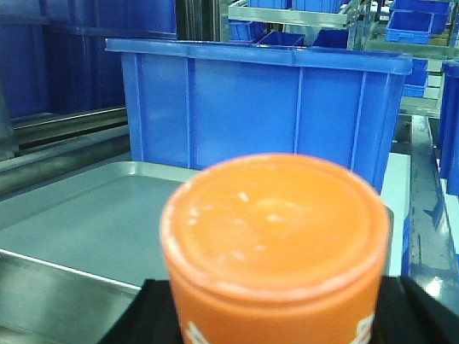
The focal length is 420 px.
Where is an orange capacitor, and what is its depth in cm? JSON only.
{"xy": [276, 257], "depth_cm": 7.6}
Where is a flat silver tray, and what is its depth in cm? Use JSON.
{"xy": [75, 212], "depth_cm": 43.1}
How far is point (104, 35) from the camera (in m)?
0.81
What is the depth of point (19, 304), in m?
0.32
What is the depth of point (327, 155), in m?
0.47
